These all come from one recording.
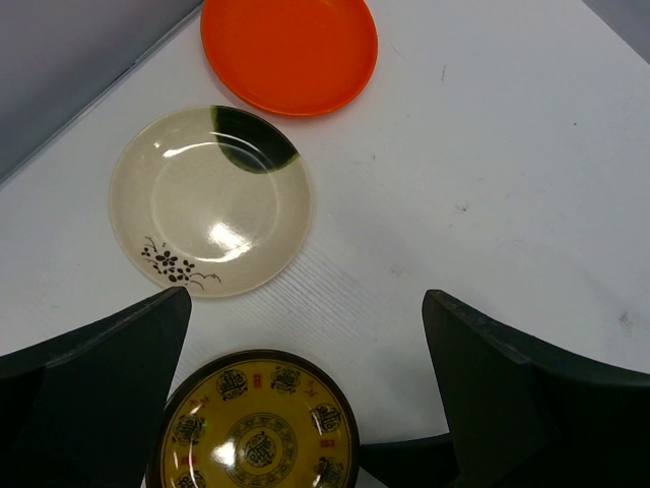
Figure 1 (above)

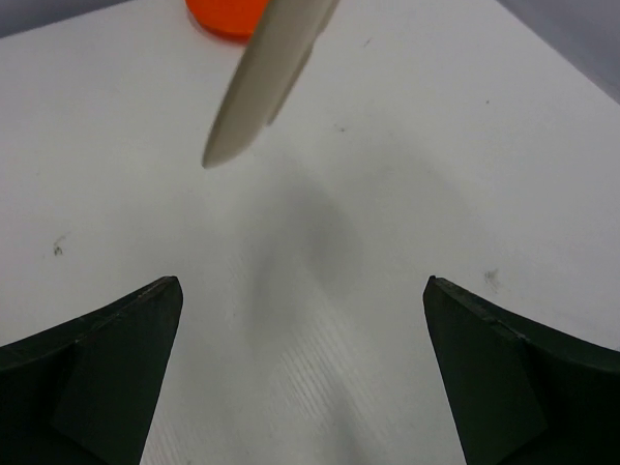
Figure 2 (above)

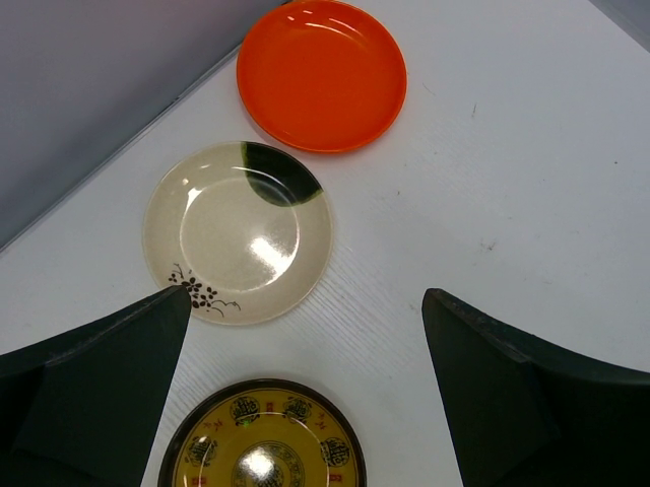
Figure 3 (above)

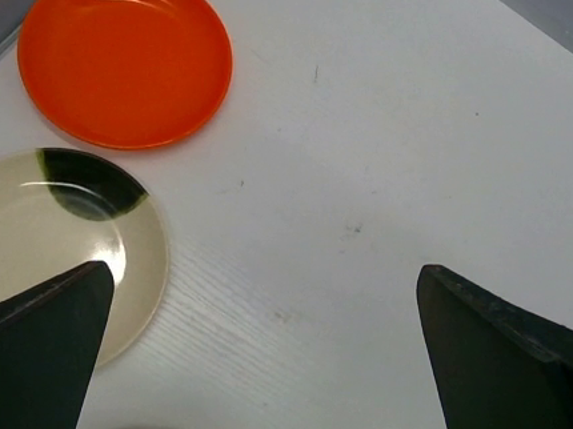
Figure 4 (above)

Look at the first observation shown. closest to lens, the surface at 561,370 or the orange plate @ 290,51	The surface at 561,370.
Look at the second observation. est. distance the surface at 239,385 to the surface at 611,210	36 centimeters.
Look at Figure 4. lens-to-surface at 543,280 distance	43 centimeters.
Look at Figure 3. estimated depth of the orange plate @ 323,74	36 centimeters.
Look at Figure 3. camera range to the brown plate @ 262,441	30 centimeters.
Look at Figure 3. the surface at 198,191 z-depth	33 centimeters.
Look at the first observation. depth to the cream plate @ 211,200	31 centimeters.
